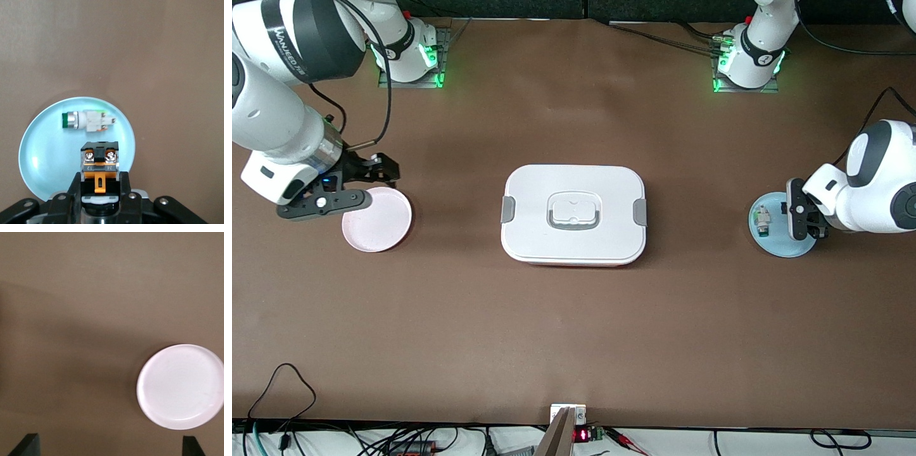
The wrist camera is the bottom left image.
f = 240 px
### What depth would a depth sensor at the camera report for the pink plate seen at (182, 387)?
~510 millimetres

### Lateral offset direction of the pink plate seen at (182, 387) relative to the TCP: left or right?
Right

